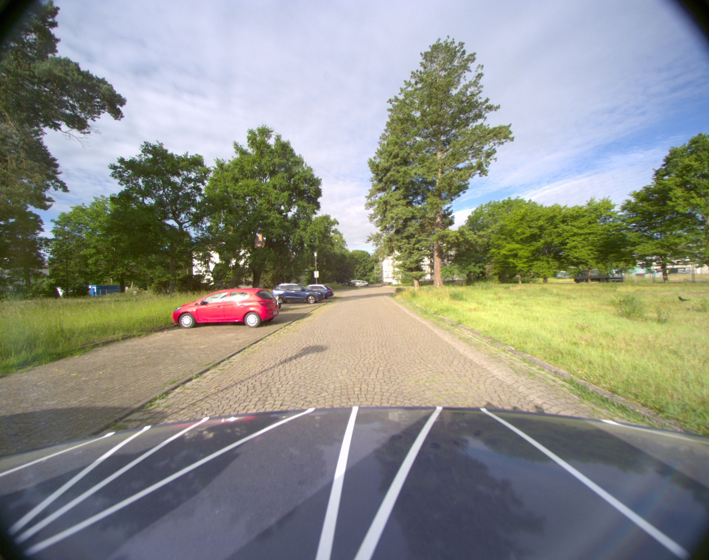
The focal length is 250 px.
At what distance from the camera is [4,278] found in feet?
116

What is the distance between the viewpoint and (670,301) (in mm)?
12056

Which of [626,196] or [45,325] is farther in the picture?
[626,196]

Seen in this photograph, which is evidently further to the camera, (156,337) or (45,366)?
(156,337)

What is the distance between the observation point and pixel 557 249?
3493cm

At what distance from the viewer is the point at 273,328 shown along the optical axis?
31.8ft

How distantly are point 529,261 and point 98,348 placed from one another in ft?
138

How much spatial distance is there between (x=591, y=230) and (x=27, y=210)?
4865 cm

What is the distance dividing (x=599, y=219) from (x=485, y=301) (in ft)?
82.4

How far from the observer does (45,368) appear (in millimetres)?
5545

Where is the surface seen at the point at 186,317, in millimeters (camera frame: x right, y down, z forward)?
(-6395, 1293, 9405)

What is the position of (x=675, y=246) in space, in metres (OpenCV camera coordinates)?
(23.79, -2.68, 18.51)

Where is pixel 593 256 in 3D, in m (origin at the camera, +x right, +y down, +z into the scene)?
(26.92, -2.97, 28.17)

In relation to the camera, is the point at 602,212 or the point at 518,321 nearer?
the point at 518,321

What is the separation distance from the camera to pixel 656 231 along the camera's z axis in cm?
1972

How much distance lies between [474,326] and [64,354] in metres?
11.1

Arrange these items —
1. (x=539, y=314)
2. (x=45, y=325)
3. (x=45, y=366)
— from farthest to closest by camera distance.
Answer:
(x=539, y=314) → (x=45, y=325) → (x=45, y=366)

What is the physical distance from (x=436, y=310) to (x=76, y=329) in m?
13.2

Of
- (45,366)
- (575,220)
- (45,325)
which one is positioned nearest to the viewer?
(45,366)

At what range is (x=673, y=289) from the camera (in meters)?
17.6

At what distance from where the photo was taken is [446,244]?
1139 inches

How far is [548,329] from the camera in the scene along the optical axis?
23.6 ft

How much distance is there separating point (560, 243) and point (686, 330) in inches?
1244
